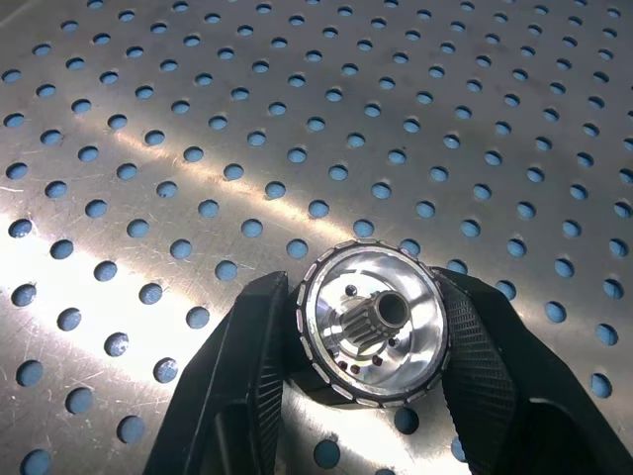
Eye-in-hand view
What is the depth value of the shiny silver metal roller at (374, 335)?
Roughly 8.6 cm

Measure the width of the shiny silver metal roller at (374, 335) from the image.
Roughly 3.5 cm

